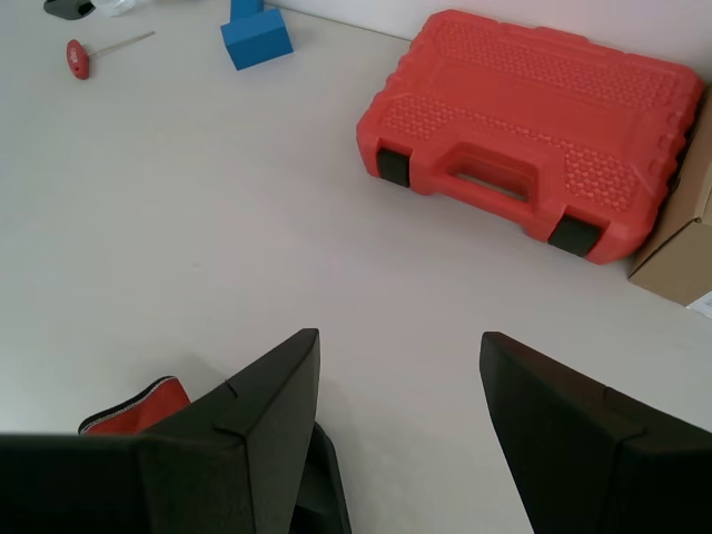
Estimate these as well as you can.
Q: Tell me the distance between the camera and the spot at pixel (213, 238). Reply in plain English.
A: The distance from the camera to the spot at pixel (213, 238) comes out to 42.3 cm.
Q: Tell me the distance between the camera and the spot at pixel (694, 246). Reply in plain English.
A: The distance from the camera to the spot at pixel (694, 246) comes out to 29.6 cm.
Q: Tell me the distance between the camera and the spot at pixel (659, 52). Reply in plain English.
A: The distance from the camera to the spot at pixel (659, 52) comes out to 38.1 cm.
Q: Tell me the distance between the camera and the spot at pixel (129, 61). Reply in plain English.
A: The distance from the camera to the spot at pixel (129, 61) comes out to 53.4 cm.
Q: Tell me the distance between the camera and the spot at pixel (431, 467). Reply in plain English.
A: The distance from the camera to the spot at pixel (431, 467) comes out to 32.9 cm.
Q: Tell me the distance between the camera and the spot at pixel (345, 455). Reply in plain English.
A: The distance from the camera to the spot at pixel (345, 455) comes out to 33.9 cm.
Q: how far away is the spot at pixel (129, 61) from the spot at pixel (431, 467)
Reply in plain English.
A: From the spot at pixel (431, 467) to the spot at pixel (129, 61) it is 57.6 cm.
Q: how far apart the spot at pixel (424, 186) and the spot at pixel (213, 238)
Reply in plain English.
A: The vector from the spot at pixel (424, 186) to the spot at pixel (213, 238) has a length of 21.0 cm.
